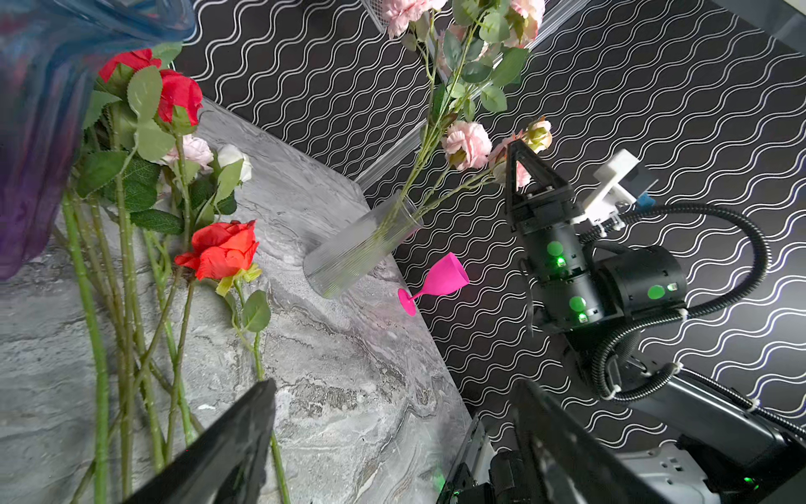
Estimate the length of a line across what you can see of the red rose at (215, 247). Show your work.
Real span ≈ 5.2 cm
Edges: (212, 224), (221, 278)
Span in pixels = √((221 − 212)² + (278 − 224)²) = 55 px
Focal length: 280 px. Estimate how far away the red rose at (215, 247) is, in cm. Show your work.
Depth = focal length × real span / span in pixels = 280 × 5.2 / 55 = 26.5 cm
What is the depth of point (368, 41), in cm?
60.6
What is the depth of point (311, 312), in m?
0.43
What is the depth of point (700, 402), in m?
0.32
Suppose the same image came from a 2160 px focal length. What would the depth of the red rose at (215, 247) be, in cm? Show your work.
Depth = focal length × real span / span in pixels = 2160 × 5.2 / 55 = 204.2 cm
